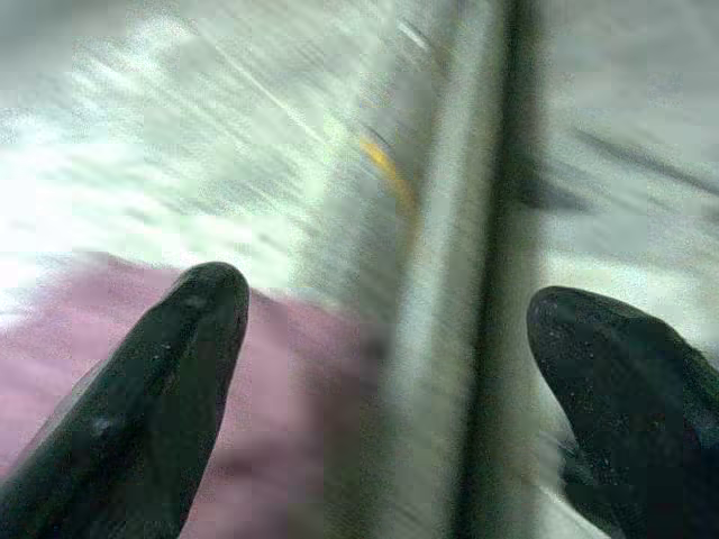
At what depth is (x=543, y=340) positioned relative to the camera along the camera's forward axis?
0.098m

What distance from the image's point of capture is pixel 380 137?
0.301 metres

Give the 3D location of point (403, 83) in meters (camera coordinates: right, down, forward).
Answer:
(0.032, -0.139, 0.347)

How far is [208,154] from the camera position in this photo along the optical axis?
350mm

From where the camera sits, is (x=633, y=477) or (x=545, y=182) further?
(x=545, y=182)

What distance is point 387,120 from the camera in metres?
0.315

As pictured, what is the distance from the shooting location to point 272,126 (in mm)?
338

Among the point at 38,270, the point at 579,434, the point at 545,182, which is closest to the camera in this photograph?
the point at 579,434

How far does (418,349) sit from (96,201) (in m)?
0.289

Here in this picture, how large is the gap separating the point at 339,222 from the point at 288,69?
21.8 cm

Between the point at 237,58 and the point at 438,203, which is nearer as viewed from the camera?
the point at 438,203

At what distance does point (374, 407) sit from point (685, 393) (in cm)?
17.5

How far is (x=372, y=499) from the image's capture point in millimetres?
208

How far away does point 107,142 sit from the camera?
45.4 cm

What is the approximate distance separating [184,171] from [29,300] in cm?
13.5

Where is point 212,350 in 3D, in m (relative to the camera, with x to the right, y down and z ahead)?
(-0.026, 0.015, 0.080)

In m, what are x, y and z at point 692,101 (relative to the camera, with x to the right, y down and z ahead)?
(0.623, -0.310, 0.859)

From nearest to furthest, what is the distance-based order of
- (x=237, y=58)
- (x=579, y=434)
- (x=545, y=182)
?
(x=579, y=434) → (x=237, y=58) → (x=545, y=182)

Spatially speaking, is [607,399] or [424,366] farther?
[424,366]

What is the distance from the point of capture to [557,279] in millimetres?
751

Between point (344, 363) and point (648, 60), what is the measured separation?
106.3 centimetres

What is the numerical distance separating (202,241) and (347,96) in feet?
0.487

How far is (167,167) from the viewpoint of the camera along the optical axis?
361 millimetres
